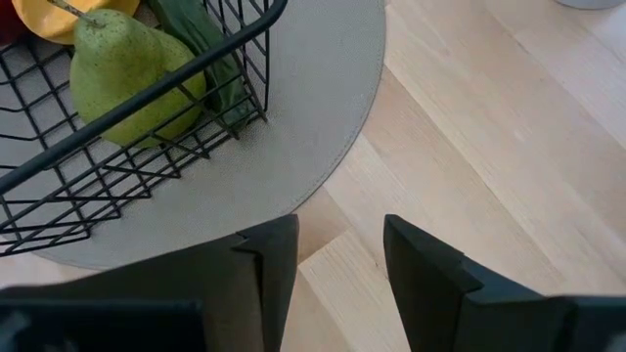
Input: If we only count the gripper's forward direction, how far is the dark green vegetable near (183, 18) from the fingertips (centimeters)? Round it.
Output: 15
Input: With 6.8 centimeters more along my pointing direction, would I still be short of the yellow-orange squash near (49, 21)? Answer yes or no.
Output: Yes
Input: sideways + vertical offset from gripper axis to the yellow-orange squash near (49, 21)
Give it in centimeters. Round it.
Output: left 20 / up 8
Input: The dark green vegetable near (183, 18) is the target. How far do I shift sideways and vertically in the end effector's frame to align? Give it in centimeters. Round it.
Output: left 10 / up 8
